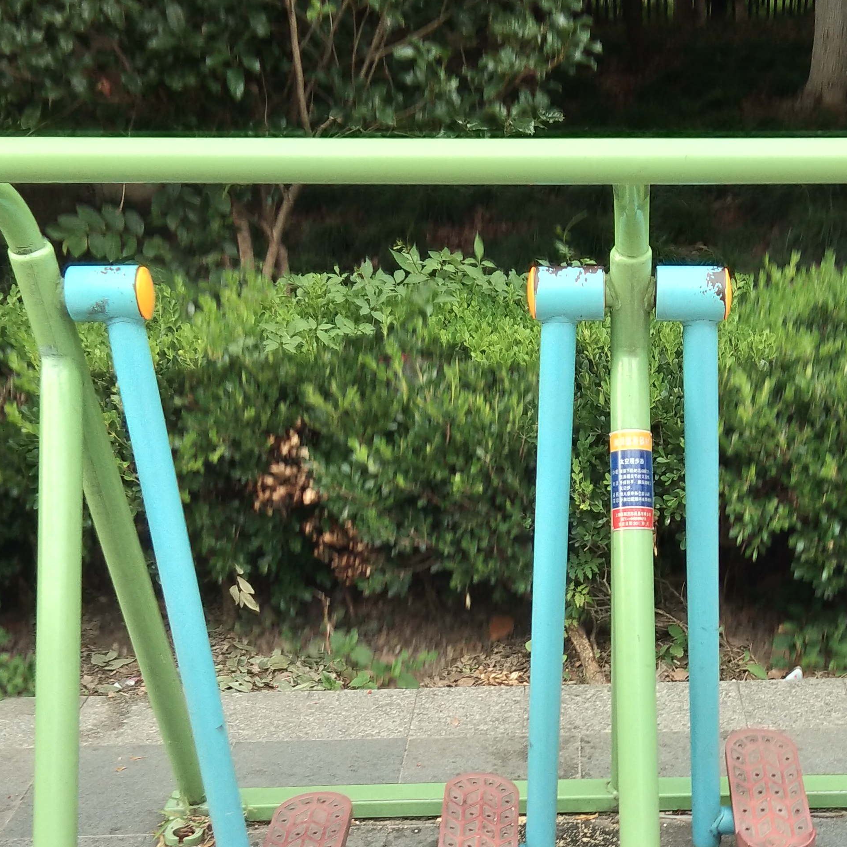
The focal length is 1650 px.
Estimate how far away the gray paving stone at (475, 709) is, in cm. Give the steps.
Edges: (413, 712), (526, 712)
Actual size ≈ 25.6 cm
Size in the image = 526 - 413 = 113 px
Distance from the camera = focal length × actual size / size in the image = 1650 × 25.6 / 113 = 373.8 cm
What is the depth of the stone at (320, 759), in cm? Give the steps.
Edges: (235, 764), (401, 761)
Actual size ≈ 33.3 cm
Size in the image = √((401 - 235)² + (764 - 761)²) = 166 px
Distance from the camera = focal length × actual size / size in the image = 1650 × 33.3 / 166 = 331.0 cm
